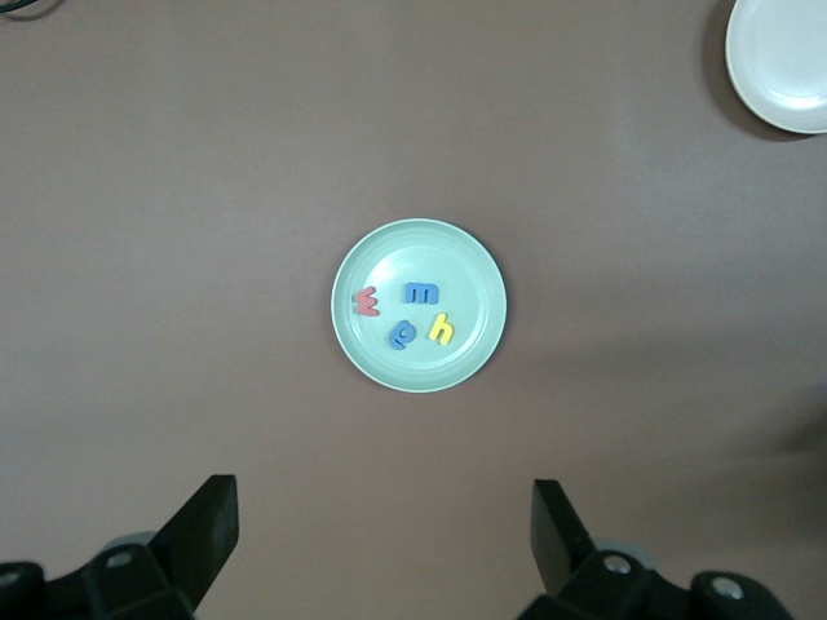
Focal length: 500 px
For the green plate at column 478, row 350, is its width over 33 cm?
no
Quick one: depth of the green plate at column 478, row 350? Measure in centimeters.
58.2 cm
